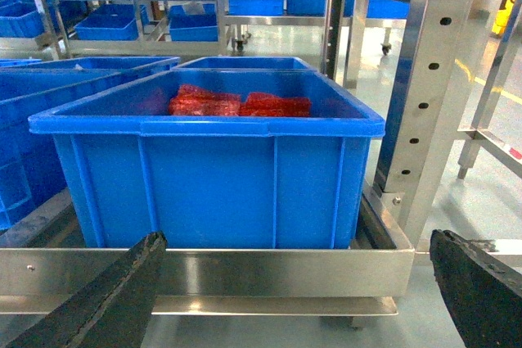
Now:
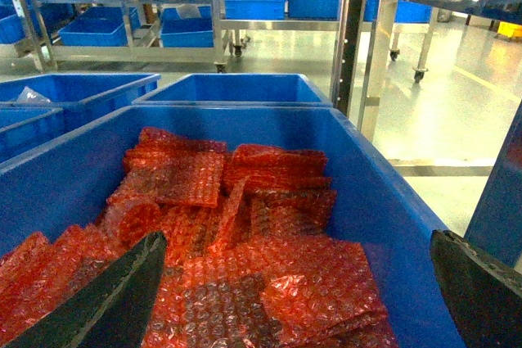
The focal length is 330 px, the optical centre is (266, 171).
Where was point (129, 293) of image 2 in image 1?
on the gripper
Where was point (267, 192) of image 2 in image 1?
hidden
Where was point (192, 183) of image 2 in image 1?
[219, 114]
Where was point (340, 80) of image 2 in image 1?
[327, 59]
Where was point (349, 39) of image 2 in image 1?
[333, 25]
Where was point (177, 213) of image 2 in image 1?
hidden
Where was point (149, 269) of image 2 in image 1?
on the gripper
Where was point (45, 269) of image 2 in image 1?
hidden
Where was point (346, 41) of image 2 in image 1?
[331, 27]
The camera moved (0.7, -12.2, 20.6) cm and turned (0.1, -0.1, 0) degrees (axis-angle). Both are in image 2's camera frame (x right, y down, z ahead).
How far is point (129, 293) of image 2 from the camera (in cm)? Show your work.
Same point in image 1: it moves with the camera, so can't triangulate
Estimated depth ~ 7.8 cm
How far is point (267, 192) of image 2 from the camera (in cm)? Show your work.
Same point in image 1: hidden, so can't triangulate
Estimated depth ~ 44.6 cm
